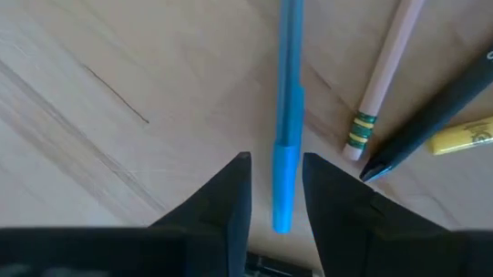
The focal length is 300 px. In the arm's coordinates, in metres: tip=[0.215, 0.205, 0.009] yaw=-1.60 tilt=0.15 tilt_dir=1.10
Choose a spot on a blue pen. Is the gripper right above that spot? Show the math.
Blue pen: pixel (287, 114)
Spot straight below the gripper: (282, 151)
Offset right in the picture: about 0.001 m
Offset up in the picture: about 0.015 m
Picture right, in the arm's axes = (cos(yaw), sin(yaw)) = (cos(-1.60), sin(-1.60)) = (-0.029, -1.000)
Picture up, in the arm's axes = (-sin(yaw), cos(yaw)) = (1.000, -0.029)
Move = offset right * picture right + offset up * picture up = 0.001 * (-0.029, -1.000) + 0.015 * (1.000, -0.029) = (0.015, -0.001) m
Target = tip + move = (0.215, 0.205) + (0.015, -0.001) = (0.230, 0.204) m
Length of the move = sqrt(0.015^2 + (-0.001)^2) = 0.015 m
Lined up (within 0.02 m)? 0.015 < 0.02, so yes
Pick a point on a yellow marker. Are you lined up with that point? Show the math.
Yellow marker: pixel (490, 127)
Spot straight below the gripper: (282, 151)
Offset right in the picture: about 0.078 m
Offset up in the picture: about 0.012 m
Picture right, in the arm's axes = (cos(yaw), sin(yaw)) = (cos(-1.60), sin(-1.60)) = (-0.029, -1.000)
Picture up, in the arm's axes = (-sin(yaw), cos(yaw)) = (1.000, -0.029)
Move = offset right * picture right + offset up * picture up = 0.078 * (-0.029, -1.000) + 0.012 * (1.000, -0.029) = (0.010, -0.078) m
Target = tip + move = (0.215, 0.205) + (0.010, -0.078) = (0.225, 0.127) m
Length of the move = sqrt(0.010^2 + (-0.078)^2) = 0.079 m
Lined up (within 0.02 m)? 0.079 >= 0.02, so no
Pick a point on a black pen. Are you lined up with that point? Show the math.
Black pen: pixel (472, 86)
Spot straight below the gripper: (282, 151)
Offset right in the picture: about 0.066 m
Offset up in the picture: about 0.028 m
Picture right, in the arm's axes = (cos(yaw), sin(yaw)) = (cos(-1.60), sin(-1.60)) = (-0.029, -1.000)
Picture up, in the arm's axes = (-sin(yaw), cos(yaw)) = (1.000, -0.029)
Move = offset right * picture right + offset up * picture up = 0.066 * (-0.029, -1.000) + 0.028 * (1.000, -0.029) = (0.026, -0.067) m
Target = tip + move = (0.215, 0.205) + (0.026, -0.067) = (0.241, 0.138) m
Length of the move = sqrt(0.026^2 + (-0.067)^2) = 0.072 m
Lined up (within 0.02 m)? 0.072 >= 0.02, so no
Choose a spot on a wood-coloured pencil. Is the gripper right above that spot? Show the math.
Wood-coloured pencil: pixel (397, 48)
Spot straight below the gripper: (282, 151)
Offset right in the picture: about 0.042 m
Offset up in the picture: about 0.040 m
Picture right, in the arm's axes = (cos(yaw), sin(yaw)) = (cos(-1.60), sin(-1.60)) = (-0.029, -1.000)
Picture up, in the arm's axes = (-sin(yaw), cos(yaw)) = (1.000, -0.029)
Move = offset right * picture right + offset up * picture up = 0.042 * (-0.029, -1.000) + 0.040 * (1.000, -0.029) = (0.039, -0.043) m
Target = tip + move = (0.215, 0.205) + (0.039, -0.043) = (0.254, 0.162) m
Length of the move = sqrt(0.039^2 + (-0.043)^2) = 0.058 m
Lined up (within 0.02 m)? 0.058 >= 0.02, so no
